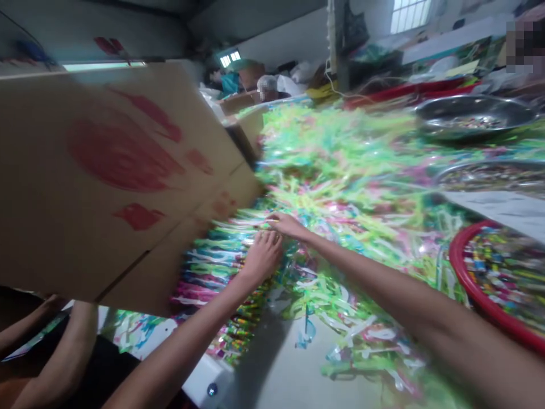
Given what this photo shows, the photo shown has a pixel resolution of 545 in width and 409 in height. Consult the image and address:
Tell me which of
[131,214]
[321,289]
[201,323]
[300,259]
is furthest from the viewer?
[300,259]

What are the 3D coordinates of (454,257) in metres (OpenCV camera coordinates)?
(0.349, 0.136, 0.349)

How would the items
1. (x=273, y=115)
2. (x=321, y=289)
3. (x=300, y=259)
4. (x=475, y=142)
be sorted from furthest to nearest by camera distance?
(x=273, y=115)
(x=475, y=142)
(x=300, y=259)
(x=321, y=289)

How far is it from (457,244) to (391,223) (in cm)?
16.7

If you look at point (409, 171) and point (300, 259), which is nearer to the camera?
point (300, 259)

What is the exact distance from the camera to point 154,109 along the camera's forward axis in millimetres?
430

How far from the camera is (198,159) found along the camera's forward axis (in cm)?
52.6

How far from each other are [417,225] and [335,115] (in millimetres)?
740

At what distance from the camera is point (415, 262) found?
388 millimetres

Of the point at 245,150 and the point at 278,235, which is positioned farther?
the point at 245,150

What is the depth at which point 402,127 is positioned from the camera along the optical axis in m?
0.893

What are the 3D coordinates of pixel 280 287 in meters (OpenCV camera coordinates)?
(0.022, 0.298, 0.480)

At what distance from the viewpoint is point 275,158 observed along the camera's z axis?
823mm

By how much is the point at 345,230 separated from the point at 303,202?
0.207 meters

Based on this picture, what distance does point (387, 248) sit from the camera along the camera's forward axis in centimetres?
46.1

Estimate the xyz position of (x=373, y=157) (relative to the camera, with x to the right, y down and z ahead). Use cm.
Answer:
(40.0, -24.8, 71.9)

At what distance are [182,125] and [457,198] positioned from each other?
78.3cm

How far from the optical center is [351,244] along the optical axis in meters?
0.492

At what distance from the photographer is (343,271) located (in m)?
0.303

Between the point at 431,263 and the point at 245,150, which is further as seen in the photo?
the point at 245,150

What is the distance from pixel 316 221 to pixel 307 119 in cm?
64.8

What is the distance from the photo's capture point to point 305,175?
82.1 cm

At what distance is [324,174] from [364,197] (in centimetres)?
23.8
